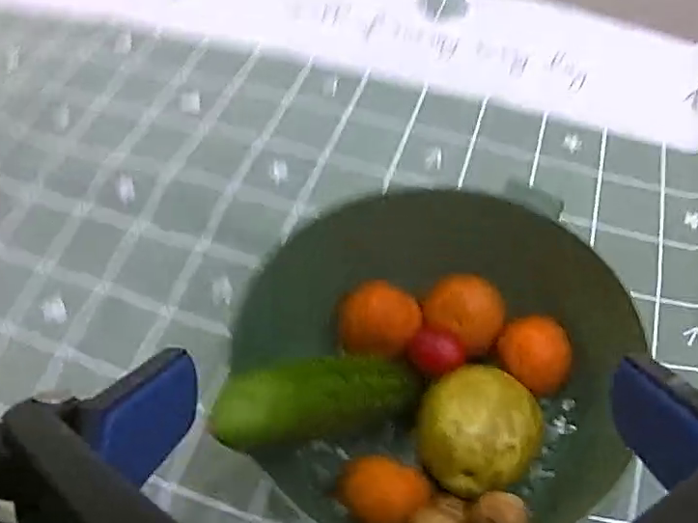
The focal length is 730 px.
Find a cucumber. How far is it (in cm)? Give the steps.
Location: (313, 399)
Opposite edges: (308, 359), (321, 438)
Size in pixels = √((321 - 308)² + (438 - 359)²) = 80 px
True size ≈ 3.4 cm
Depth = focal length × true size / size in pixels = 730 × 3.4 / 80 = 31.0 cm
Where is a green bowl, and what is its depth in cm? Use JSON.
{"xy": [404, 237], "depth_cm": 39.3}
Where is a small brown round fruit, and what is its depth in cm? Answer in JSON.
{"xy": [501, 516], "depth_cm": 30.1}
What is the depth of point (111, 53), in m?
0.577
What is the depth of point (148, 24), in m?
0.605
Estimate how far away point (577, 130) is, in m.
0.543
